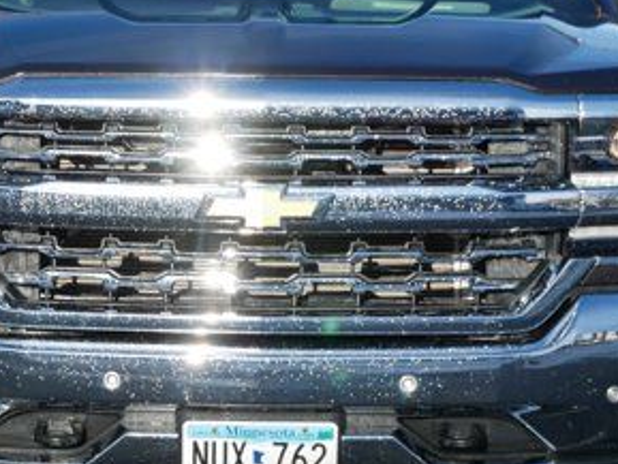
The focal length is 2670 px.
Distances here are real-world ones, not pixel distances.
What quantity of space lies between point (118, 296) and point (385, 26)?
0.95m

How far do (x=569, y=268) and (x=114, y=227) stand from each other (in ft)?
3.17

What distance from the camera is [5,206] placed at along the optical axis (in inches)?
221

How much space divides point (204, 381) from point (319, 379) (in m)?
0.24

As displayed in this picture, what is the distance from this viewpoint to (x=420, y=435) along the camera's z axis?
18.3 ft

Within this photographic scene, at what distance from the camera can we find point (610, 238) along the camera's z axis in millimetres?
5681

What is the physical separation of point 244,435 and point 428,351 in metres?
0.42

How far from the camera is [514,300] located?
5.66 metres

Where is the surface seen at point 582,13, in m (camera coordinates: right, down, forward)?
(0.69, -0.55, 6.76)

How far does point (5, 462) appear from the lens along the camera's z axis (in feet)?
18.4

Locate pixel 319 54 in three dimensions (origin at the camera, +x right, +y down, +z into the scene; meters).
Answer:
(0.02, -0.38, 5.76)

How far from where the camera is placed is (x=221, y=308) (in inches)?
220

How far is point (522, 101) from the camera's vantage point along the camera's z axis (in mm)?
5665

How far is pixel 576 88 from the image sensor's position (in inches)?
226

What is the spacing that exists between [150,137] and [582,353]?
1.01 meters

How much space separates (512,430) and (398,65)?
0.81m

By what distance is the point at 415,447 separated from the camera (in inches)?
220

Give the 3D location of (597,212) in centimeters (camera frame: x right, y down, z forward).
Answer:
(61, -4, 566)
